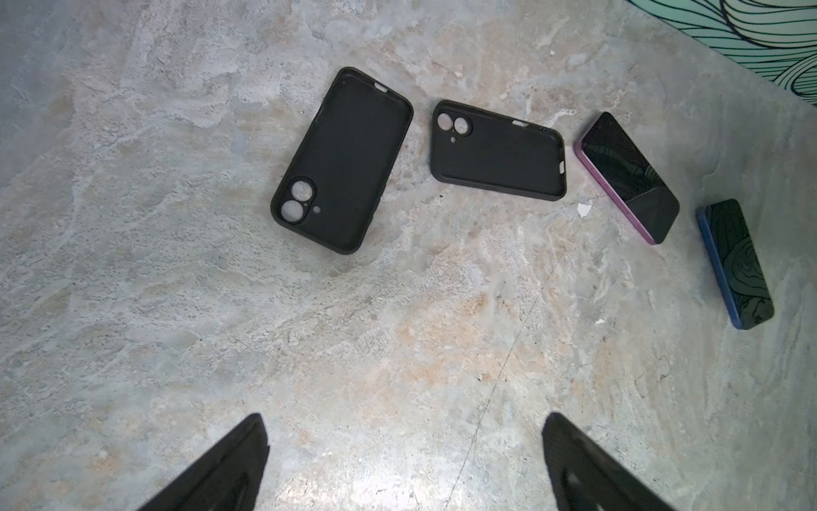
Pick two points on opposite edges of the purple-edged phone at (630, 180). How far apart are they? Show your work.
Physical size ≈ 14.5 cm
Opposite edges: (589, 129), (669, 228)
Size in the image = √((669 - 589)² + (228 - 129)²) = 127 px
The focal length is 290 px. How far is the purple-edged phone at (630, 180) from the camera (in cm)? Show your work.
Depth = focal length · physical size / size in the image = 290 · 14.5 / 127 = 33.1 cm
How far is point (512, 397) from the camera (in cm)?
25.5
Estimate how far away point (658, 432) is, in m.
0.291
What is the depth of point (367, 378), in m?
0.225
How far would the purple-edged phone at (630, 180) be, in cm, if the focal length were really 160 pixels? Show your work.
Depth = focal length · physical size / size in the image = 160 · 14.5 / 127 = 18.3 cm
